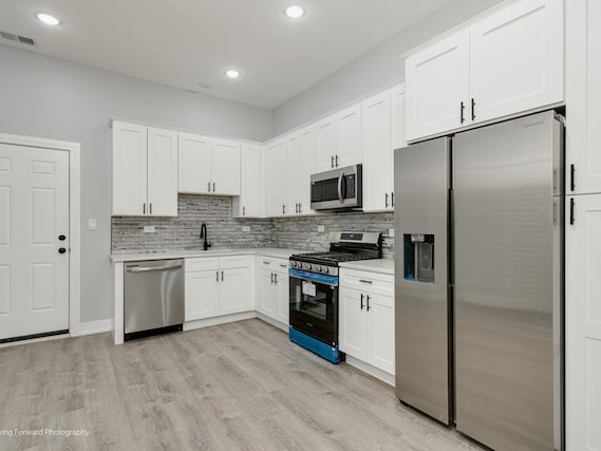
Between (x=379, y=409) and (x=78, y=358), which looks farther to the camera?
(x=78, y=358)

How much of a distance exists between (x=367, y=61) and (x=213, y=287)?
3264 mm

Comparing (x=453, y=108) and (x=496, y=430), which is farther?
(x=453, y=108)

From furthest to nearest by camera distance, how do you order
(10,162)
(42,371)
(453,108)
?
(10,162) > (42,371) > (453,108)

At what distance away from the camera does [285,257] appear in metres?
3.91

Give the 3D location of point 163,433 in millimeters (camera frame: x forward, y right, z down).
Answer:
(2111, -848, 1289)

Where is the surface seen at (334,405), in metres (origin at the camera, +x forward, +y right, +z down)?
(2.40, 0.24, 1.28)

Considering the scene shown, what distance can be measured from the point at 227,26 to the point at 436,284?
9.97 ft

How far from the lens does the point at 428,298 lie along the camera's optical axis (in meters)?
2.19

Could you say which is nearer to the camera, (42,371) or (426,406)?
(426,406)

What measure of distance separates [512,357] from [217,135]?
13.5 ft

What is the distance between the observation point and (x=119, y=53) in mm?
3833

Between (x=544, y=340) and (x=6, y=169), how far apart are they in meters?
4.97

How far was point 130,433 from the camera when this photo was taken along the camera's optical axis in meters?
2.11

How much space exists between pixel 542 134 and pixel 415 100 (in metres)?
0.94

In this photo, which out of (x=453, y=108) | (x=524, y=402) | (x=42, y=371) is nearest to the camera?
(x=524, y=402)

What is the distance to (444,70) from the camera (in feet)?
7.24

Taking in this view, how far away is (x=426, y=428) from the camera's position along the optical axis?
2124mm

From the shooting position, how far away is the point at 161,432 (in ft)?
6.96

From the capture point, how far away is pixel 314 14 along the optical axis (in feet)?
10.2

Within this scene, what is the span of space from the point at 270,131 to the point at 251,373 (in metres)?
3.93

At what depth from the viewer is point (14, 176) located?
12.3 feet

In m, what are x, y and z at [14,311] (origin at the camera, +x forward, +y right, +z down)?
(3.74, -3.10, 0.93)
